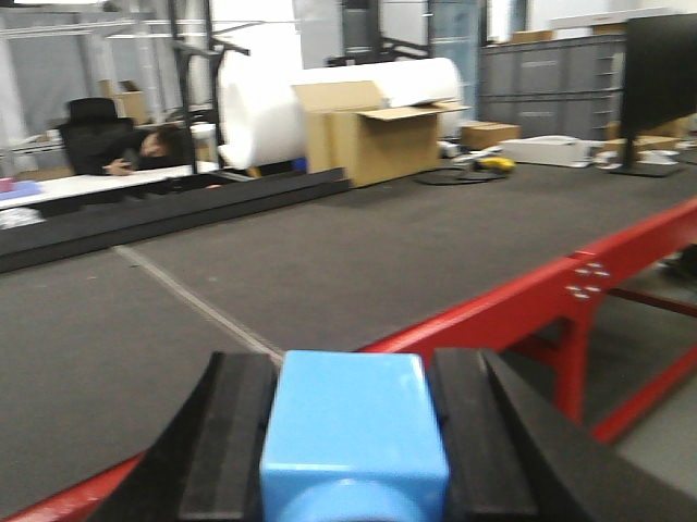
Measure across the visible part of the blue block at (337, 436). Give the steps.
Real size ≈ 2.9 cm
Edges: (266, 436), (441, 436)
Size in the image = 441 - 266 = 175 px
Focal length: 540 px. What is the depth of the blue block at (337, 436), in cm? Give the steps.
Depth = focal length · real size / size in the image = 540 · 2.9 / 175 = 8.9 cm
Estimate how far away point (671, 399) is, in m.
2.490
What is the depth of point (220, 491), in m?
0.079
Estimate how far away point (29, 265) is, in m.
1.300
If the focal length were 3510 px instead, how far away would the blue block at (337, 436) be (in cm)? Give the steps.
Depth = focal length · real size / size in the image = 3510 · 2.9 / 175 = 58.2 cm
